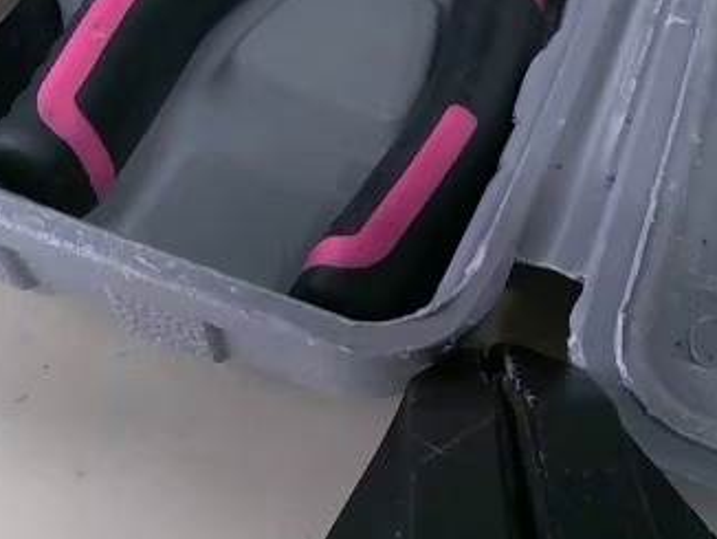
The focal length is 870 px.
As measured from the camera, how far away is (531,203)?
0.102 m

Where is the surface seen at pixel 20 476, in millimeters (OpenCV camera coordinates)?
(-38, 23, 98)

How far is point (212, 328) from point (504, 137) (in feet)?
0.144

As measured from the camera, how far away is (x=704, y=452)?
0.265ft

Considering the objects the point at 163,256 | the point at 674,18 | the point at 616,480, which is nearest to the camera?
the point at 616,480

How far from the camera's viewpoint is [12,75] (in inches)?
4.74

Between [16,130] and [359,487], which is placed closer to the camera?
[359,487]

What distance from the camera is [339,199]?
0.378ft

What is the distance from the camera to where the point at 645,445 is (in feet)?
0.267

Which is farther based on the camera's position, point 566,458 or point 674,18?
point 674,18

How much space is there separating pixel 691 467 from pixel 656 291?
21mm

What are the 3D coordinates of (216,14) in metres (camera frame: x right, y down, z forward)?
(-0.020, -0.036, 0.125)

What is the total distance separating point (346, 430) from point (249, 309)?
0.020 metres

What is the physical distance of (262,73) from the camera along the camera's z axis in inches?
4.87

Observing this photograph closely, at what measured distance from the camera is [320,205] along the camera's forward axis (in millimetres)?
114

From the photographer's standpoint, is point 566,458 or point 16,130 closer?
point 566,458

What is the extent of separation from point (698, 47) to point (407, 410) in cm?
6.7

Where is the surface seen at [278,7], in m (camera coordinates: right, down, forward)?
(-0.012, -0.039, 0.131)

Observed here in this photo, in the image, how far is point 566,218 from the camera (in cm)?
10.0

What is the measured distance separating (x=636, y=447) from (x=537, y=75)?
57mm

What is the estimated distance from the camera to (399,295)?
0.319 feet

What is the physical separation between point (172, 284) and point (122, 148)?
28 mm

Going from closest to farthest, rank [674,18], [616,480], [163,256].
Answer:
[616,480]
[163,256]
[674,18]
